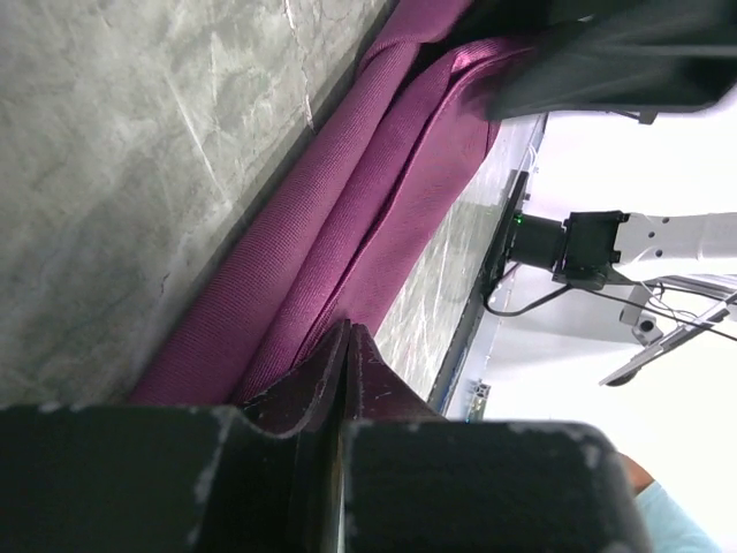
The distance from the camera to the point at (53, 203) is 6cm.
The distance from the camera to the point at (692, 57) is 14cm.
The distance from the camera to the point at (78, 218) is 6cm.
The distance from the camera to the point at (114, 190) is 7cm.
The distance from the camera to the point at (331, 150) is 11cm.
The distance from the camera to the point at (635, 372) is 104cm.
